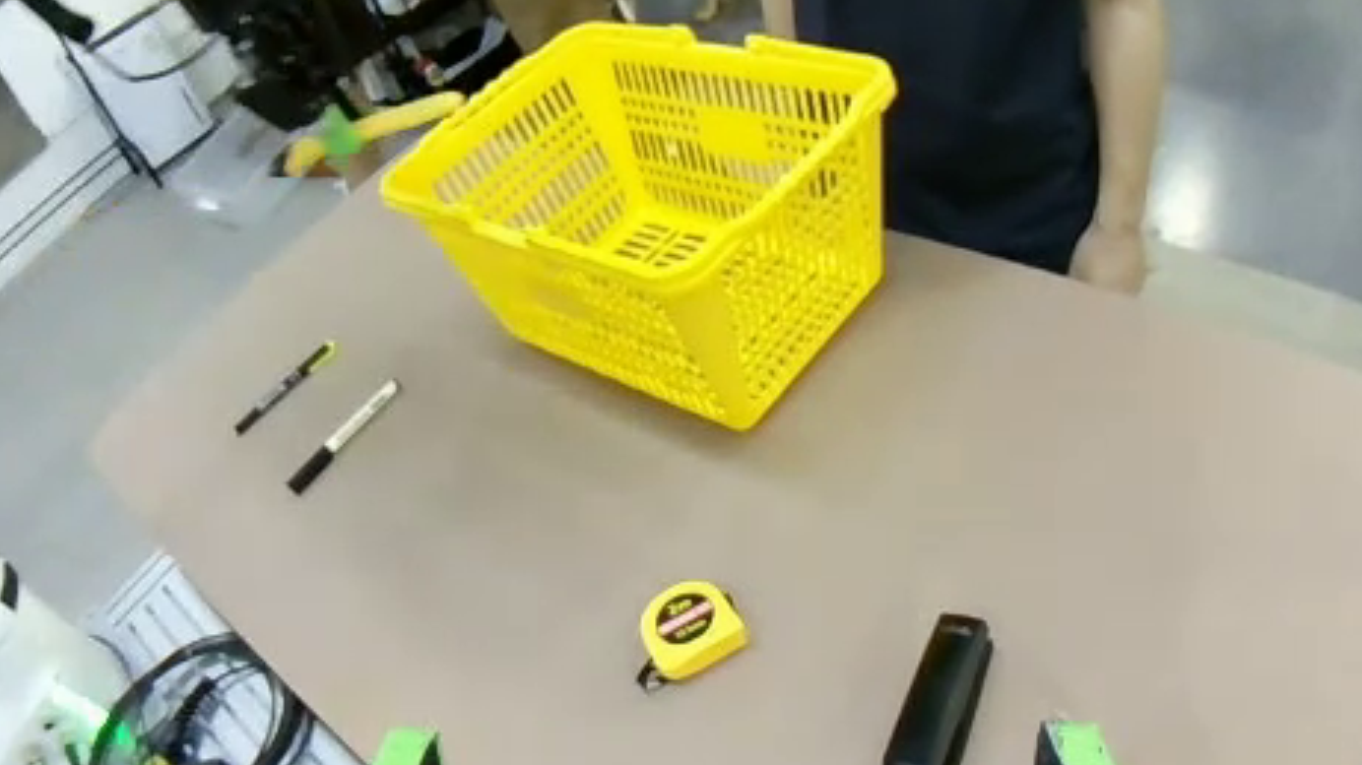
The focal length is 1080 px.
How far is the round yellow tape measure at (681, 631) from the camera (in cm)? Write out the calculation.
Physical span ≈ 5.9 cm
Edges: (648, 648), (733, 606)
Span in the image = sqrt((733 - 648)^2 + (648 - 606)^2) = 95 px
Depth = focal length * physical span / span in the image = 1080 * 5.9 / 95 = 67.1 cm
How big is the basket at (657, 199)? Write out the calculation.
Physical span ≈ 39.8 cm
Edges: (384, 184), (882, 250)
Span in the image = sqrt((882 - 384)^2 + (250 - 184)^2) = 502 px
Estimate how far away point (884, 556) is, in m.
0.686
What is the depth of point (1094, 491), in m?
0.671
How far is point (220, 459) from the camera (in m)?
0.960
